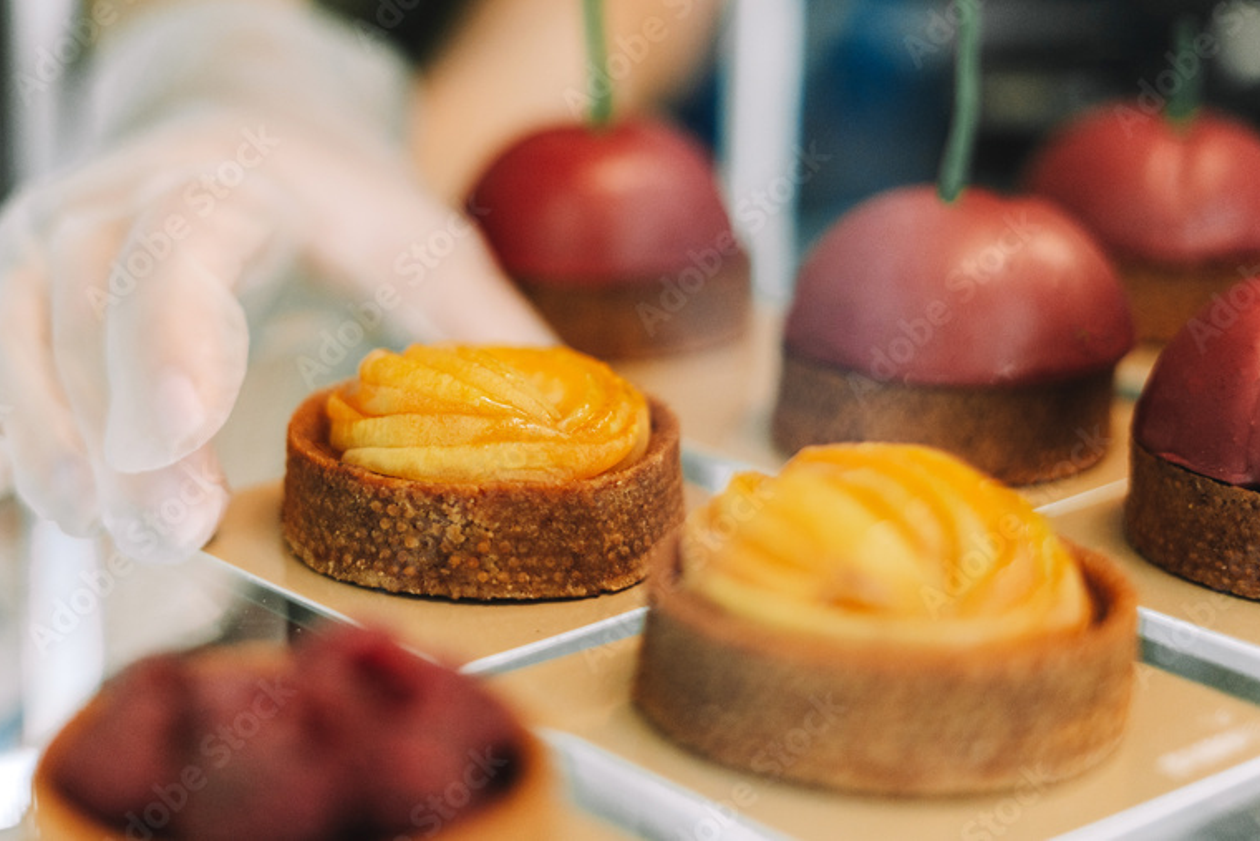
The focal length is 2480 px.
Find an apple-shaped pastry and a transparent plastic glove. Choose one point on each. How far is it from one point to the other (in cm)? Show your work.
Apple-shaped pastry: pixel (957, 320), depth ≈ 54.7 cm
Transparent plastic glove: pixel (189, 264), depth ≈ 52.8 cm
Difference across the image ≈ 16.7 cm
Depth difference = 54.7 − 52.8 = 1.9 cm
Total distance = √(difference across the image² + depth difference²) = √(16.7² + 1.9²) = 16.8 cm
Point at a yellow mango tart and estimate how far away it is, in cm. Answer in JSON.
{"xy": [887, 627], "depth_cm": 40.3}
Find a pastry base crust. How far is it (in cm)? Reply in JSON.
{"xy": [887, 695], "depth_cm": 40.0}
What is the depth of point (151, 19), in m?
0.645
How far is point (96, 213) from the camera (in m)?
0.551
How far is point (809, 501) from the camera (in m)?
0.418
